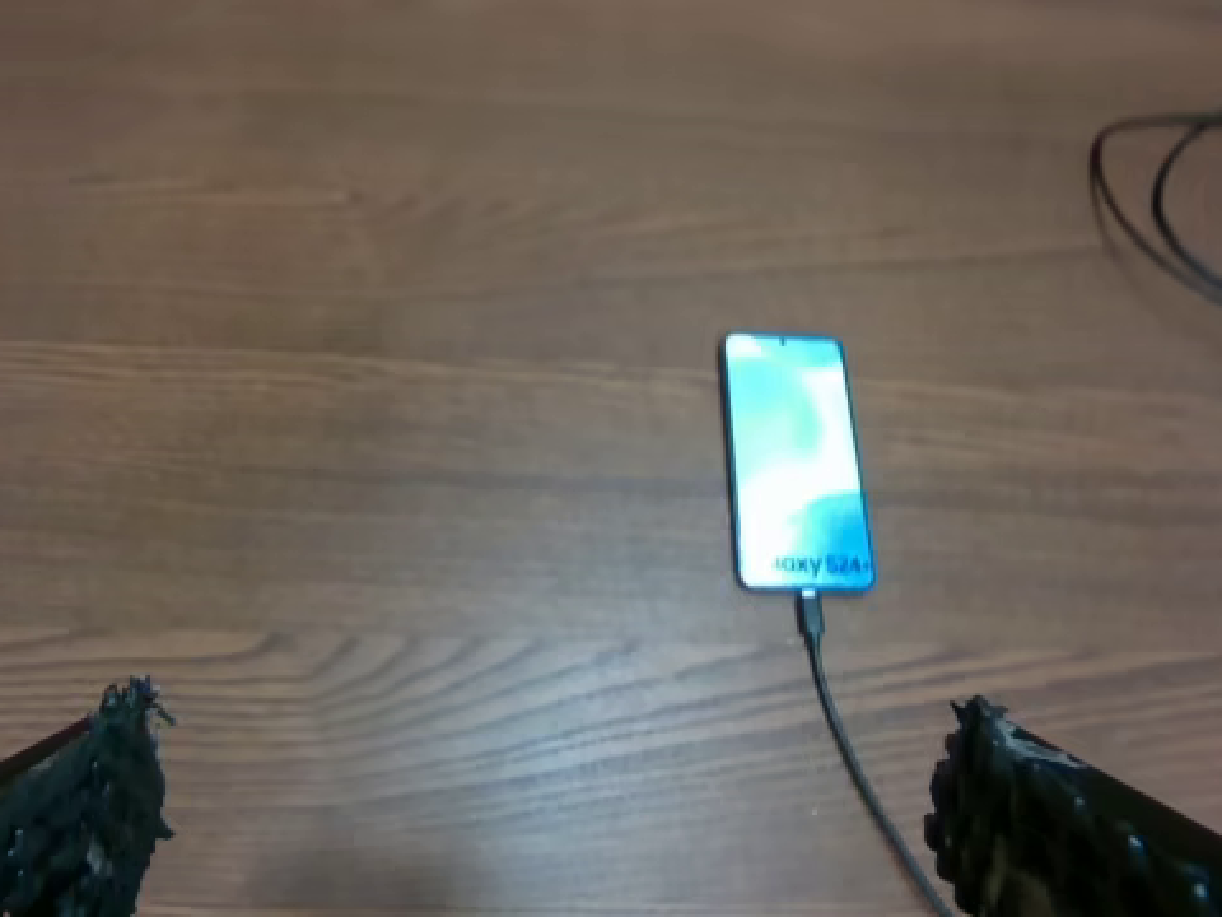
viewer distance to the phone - 44.8 cm
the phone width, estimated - 7.6 cm
